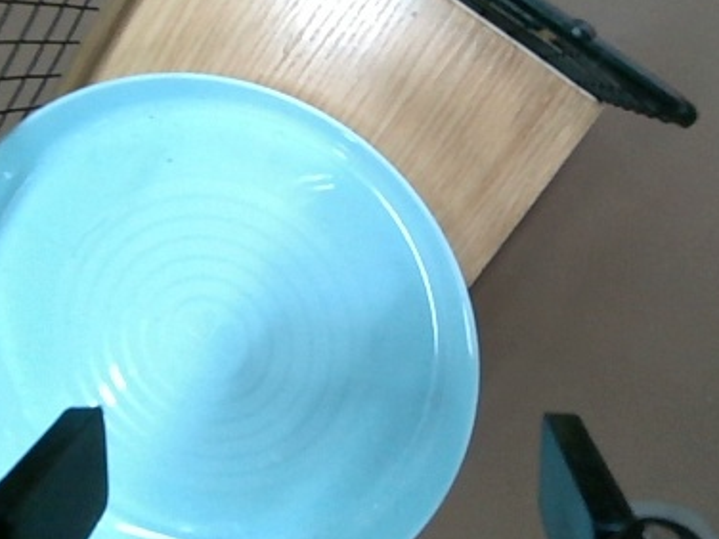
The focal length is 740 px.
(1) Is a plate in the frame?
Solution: yes
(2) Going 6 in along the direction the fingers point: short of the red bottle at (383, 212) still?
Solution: not in frame
